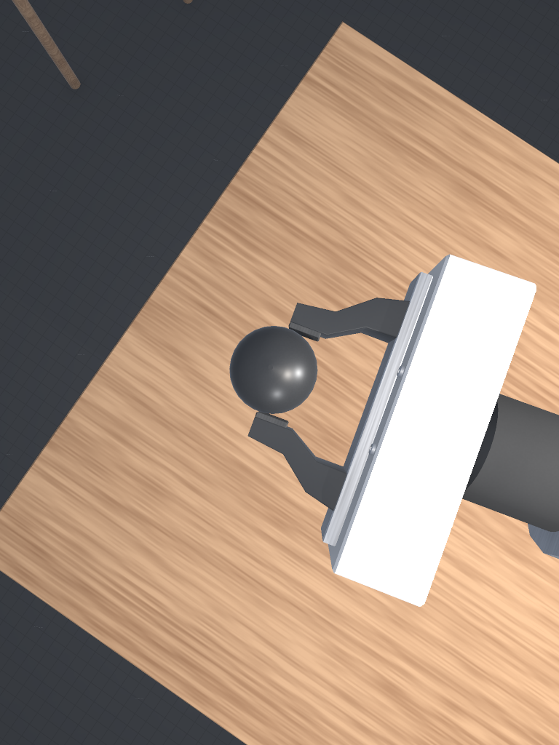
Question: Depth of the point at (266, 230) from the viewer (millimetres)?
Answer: 516

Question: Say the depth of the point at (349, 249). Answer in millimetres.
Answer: 515

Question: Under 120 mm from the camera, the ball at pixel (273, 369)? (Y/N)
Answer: N

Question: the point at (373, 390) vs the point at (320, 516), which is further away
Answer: point at (320, 516)

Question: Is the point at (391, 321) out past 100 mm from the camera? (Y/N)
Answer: Y

